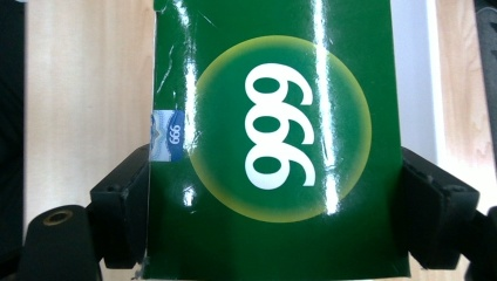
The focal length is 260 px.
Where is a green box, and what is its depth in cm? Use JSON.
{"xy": [277, 160], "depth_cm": 7.8}
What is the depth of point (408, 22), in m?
0.364
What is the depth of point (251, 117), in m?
0.079
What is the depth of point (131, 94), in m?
0.290
